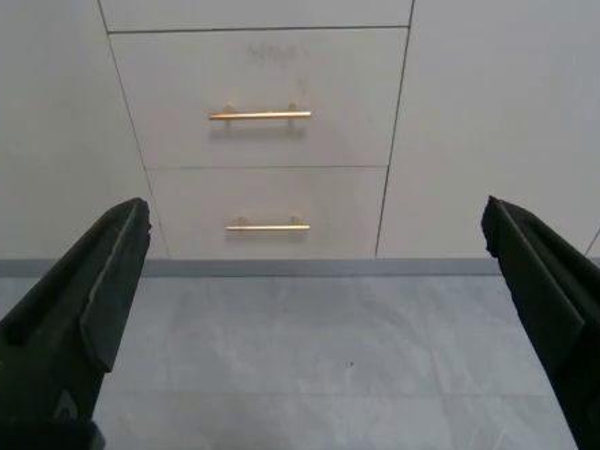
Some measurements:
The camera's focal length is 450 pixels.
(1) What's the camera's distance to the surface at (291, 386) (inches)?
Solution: 32.2
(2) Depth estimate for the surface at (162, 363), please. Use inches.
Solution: 33.6
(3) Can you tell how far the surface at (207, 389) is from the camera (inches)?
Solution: 32.1
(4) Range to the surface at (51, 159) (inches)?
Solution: 29.7
